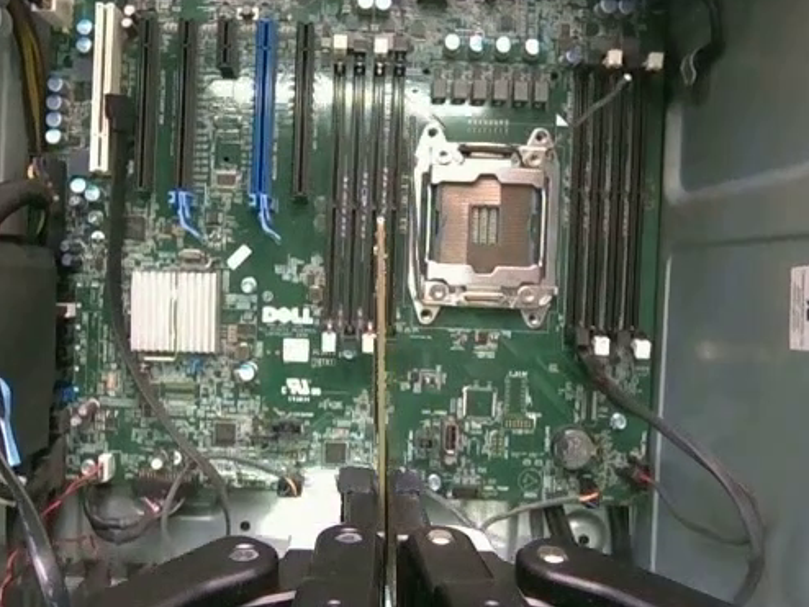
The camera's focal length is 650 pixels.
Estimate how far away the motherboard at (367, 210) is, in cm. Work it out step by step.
Actual span ≈ 30.6 cm
Edge pixels: (68, 204), (657, 217)
Span in pixels = sqrt((657 - 68)^2 + (217 - 204)^2) = 589 px
Distance from the camera = focal length * actual span / span in pixels = 650 * 30.6 / 589 = 33.8 cm
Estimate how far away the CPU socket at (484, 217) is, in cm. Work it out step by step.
Actual span ≈ 8.4 cm
Edge pixels: (481, 306), (488, 142)
Span in pixels = sqrt((488 - 481)^2 + (306 - 142)^2) = 164 px
Distance from the camera = focal length * actual span / span in pixels = 650 * 8.4 / 164 = 33.3 cm
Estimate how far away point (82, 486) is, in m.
0.34
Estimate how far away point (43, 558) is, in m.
0.23
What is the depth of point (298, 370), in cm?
34.0
